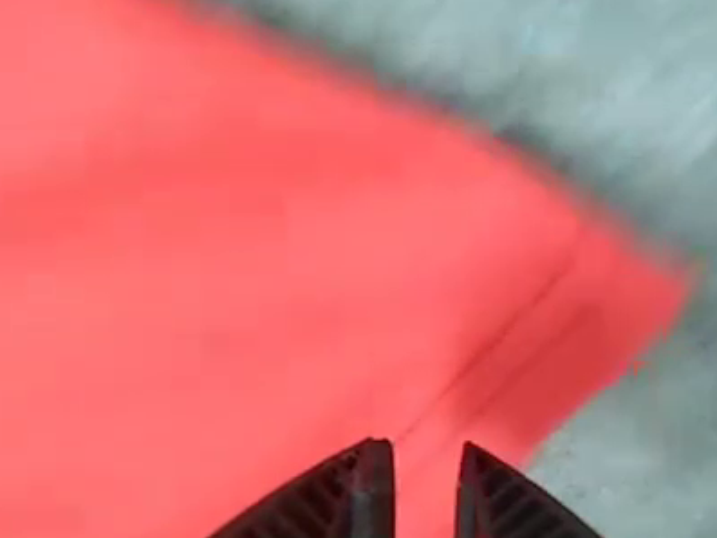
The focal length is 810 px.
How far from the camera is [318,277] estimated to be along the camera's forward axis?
14.0 cm

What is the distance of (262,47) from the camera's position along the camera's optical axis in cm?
12.8

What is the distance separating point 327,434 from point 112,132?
0.06 metres

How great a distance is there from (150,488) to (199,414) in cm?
2.1

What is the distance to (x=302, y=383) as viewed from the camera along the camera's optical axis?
14.8 cm

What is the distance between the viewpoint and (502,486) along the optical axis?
0.12m

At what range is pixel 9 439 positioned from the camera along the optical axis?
0.527ft

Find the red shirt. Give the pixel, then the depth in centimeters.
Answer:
(125,295), 14.6 centimeters

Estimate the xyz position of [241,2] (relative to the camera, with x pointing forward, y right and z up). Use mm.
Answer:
(125, -17, 39)

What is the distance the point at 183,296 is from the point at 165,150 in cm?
2.5

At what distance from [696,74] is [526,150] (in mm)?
27

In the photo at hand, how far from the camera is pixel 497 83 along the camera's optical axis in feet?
0.41

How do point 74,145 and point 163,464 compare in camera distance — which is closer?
point 74,145

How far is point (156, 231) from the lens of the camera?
141mm

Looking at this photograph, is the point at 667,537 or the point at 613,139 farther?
the point at 667,537

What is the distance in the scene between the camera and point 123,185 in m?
0.14

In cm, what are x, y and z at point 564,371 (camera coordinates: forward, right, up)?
(14.0, 3.6, -1.8)
